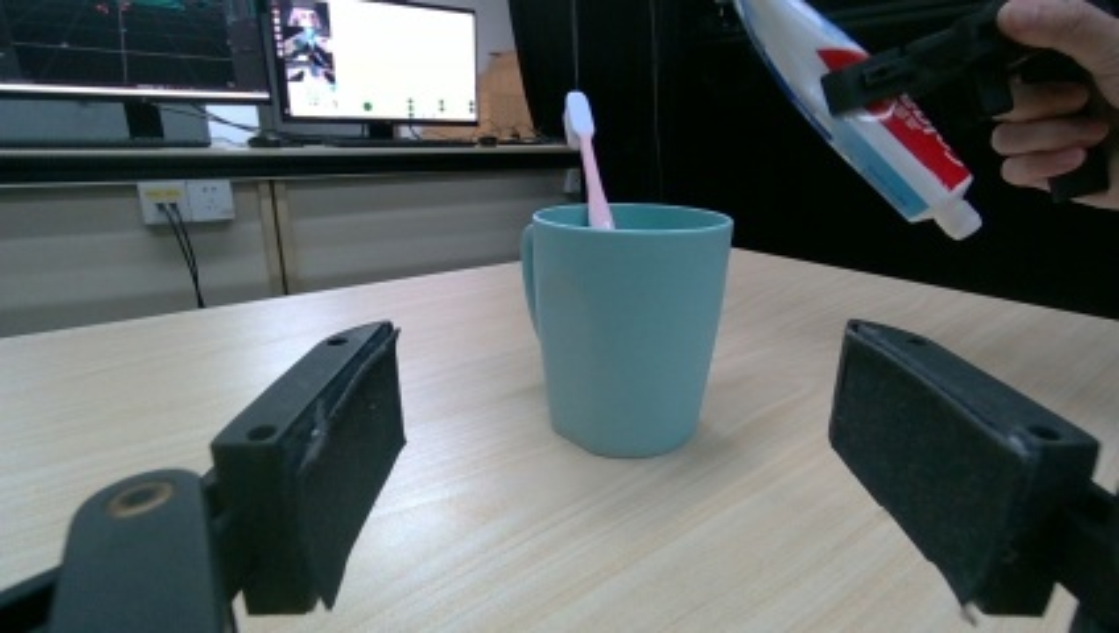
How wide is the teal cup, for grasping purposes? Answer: around 7.7cm
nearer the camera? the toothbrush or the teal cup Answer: the teal cup
